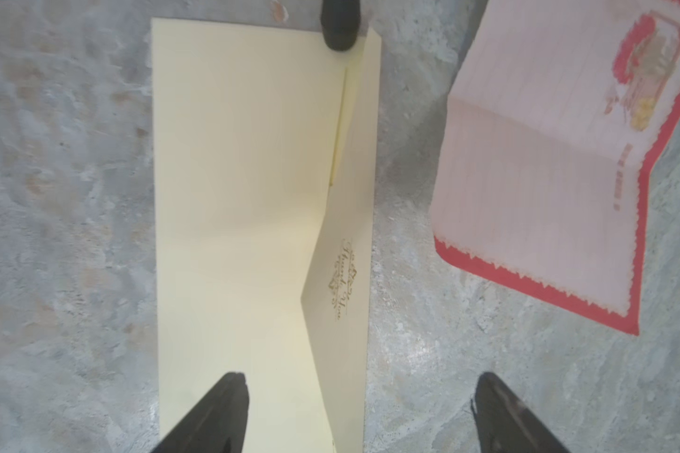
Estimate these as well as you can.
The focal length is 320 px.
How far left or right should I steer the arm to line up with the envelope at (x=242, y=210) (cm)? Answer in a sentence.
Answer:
The lateral offset of the envelope at (x=242, y=210) from the gripper fingertips is 6.1 centimeters left.
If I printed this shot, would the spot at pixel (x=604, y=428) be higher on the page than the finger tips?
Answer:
No.
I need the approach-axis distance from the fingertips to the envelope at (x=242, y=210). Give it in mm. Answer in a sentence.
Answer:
The axial distance from the jaws to the envelope at (x=242, y=210) is 84 millimeters.
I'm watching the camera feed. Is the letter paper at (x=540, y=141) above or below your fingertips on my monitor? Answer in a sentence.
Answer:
In the shot, the letter paper at (x=540, y=141) is above the fingertips.
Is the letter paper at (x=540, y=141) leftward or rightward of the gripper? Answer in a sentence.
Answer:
For alignment with the letter paper at (x=540, y=141), the direction of travel is right.
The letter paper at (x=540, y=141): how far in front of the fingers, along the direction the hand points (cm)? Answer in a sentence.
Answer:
Depth-wise, along the approach, the letter paper at (x=540, y=141) lies in front of the fingers by 11.0 centimeters.
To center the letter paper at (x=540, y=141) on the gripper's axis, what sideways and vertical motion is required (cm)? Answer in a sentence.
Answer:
Aligning the claw with the letter paper at (x=540, y=141) in the tool frame takes 10.1 centimeters right and 3.9 centimeters up.
